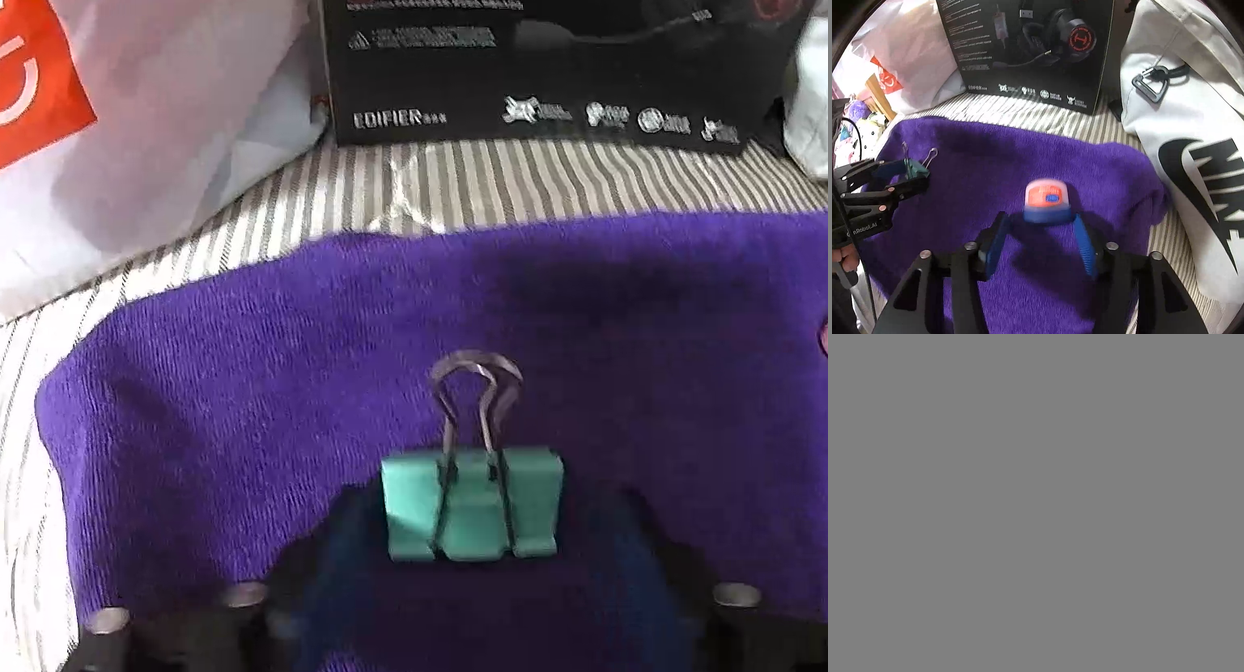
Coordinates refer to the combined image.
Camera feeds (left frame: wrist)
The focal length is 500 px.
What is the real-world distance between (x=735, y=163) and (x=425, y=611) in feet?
0.84

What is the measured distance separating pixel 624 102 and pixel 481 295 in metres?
0.13

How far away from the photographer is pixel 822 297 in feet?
0.48

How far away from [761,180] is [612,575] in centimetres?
22.0

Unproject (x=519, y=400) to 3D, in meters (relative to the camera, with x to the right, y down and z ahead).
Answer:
(0.030, 0.018, 0.136)

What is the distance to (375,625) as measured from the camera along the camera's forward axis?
106 mm

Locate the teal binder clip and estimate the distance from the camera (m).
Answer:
(472,507), 0.109 m

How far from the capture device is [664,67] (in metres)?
0.17

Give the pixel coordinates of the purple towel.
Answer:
(271,376)

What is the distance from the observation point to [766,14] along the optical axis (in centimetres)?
14.0

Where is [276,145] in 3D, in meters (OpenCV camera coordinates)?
(-0.059, -0.079, 0.191)

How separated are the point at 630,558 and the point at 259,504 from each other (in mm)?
92

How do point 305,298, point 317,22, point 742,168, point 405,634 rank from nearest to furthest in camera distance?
1. point 405,634
2. point 305,298
3. point 317,22
4. point 742,168

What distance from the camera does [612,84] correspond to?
183 millimetres

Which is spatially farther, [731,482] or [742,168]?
[742,168]

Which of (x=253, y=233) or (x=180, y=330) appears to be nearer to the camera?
(x=180, y=330)

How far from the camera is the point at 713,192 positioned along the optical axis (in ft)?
0.65

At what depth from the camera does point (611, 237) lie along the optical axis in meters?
0.13

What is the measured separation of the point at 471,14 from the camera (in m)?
0.16
